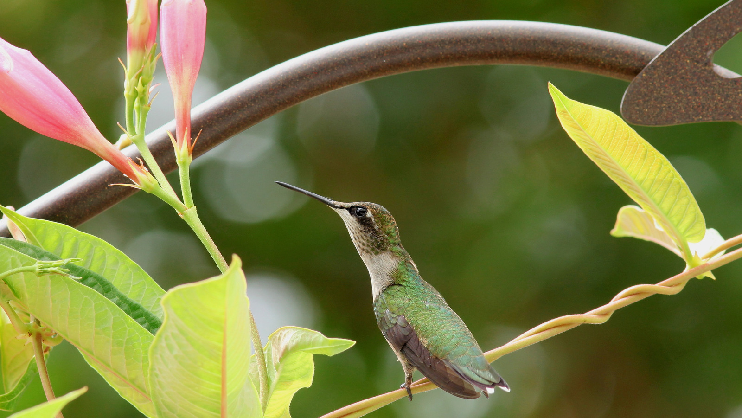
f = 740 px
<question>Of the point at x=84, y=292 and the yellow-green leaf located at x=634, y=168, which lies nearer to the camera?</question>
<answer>The point at x=84, y=292</answer>
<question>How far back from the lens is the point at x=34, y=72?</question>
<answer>14.9 centimeters</answer>
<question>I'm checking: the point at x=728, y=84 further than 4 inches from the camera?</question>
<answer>Yes</answer>
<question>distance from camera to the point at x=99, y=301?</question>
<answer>14.5 centimeters</answer>
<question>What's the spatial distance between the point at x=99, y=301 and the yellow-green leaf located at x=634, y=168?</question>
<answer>12.9 centimeters</answer>
